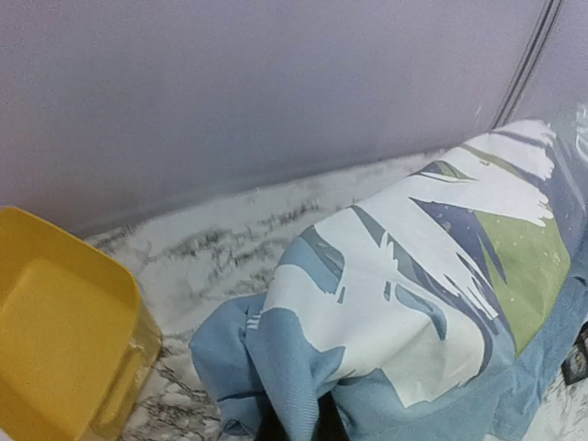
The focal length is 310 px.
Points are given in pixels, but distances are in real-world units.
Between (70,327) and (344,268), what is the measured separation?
0.363 m

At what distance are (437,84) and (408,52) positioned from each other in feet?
0.393

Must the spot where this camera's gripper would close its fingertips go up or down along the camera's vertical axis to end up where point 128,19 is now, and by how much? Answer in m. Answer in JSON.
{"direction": "up", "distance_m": 0.277}

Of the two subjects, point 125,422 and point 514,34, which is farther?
point 514,34

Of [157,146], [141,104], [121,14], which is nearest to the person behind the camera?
[121,14]

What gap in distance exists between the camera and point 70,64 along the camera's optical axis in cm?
25.1

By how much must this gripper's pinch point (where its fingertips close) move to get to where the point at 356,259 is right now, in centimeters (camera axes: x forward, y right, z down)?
(4.3, 2.4, -3.9)

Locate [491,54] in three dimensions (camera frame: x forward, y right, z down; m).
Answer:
(0.496, 0.404, -0.361)

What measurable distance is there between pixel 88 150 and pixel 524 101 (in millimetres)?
907

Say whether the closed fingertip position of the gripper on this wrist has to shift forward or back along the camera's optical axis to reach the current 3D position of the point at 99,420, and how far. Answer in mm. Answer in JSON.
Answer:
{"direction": "forward", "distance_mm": 116}

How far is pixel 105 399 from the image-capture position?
0.214 meters

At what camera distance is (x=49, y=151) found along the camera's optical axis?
1.027 feet

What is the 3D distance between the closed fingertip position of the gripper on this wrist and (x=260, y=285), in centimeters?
28.2

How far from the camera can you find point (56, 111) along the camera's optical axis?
0.282 metres

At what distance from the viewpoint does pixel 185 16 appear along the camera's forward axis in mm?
276

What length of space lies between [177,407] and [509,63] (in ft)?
2.873

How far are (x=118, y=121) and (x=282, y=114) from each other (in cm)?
23.7

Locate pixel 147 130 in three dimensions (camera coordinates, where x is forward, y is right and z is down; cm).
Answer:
(36.9, -20.4, -13.0)

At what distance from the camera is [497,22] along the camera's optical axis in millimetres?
430

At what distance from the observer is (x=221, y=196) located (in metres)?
0.448

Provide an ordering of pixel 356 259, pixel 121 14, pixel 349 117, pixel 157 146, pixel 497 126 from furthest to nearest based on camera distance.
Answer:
1. pixel 497 126
2. pixel 349 117
3. pixel 157 146
4. pixel 121 14
5. pixel 356 259

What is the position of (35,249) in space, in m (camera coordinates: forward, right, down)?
(0.333, -0.380, 0.033)

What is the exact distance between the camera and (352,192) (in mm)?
477

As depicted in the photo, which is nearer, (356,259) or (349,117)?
(356,259)

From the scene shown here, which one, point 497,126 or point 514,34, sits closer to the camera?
point 514,34

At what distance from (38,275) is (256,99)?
403 millimetres

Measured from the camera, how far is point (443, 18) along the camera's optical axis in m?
0.397
